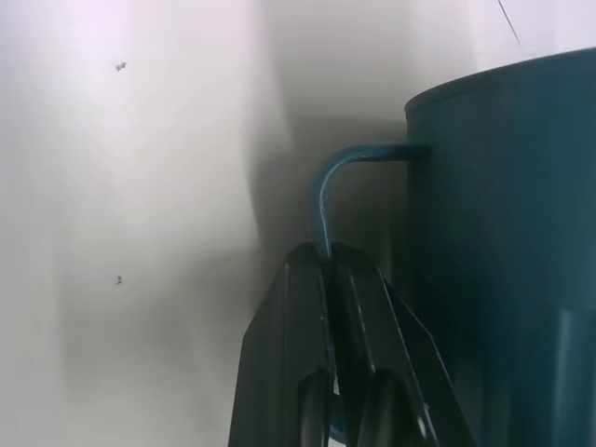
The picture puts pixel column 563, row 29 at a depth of 0.14 m.
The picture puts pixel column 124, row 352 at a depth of 0.09 m.
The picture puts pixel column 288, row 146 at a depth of 0.10 m.
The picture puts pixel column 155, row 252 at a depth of 0.09 m.
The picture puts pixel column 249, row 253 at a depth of 0.10 m.
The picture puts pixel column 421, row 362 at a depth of 0.06 m.
